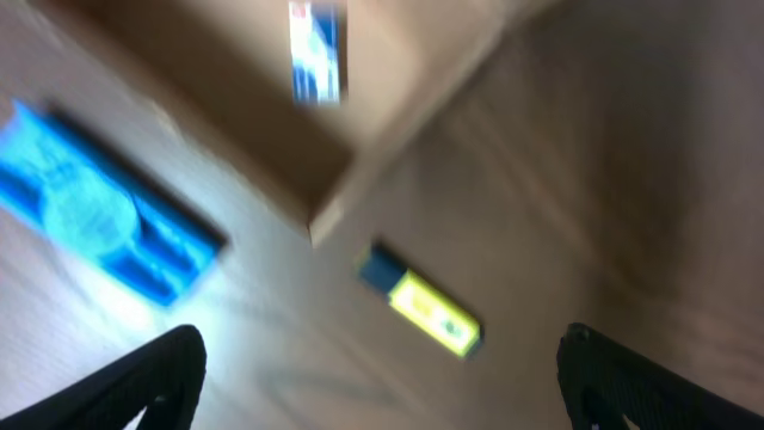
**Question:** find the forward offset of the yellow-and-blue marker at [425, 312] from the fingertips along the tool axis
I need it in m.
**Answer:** Approximately 0.165 m.

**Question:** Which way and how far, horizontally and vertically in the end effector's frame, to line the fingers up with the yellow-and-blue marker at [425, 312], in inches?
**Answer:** Right 1.4 in, then down 4.7 in.

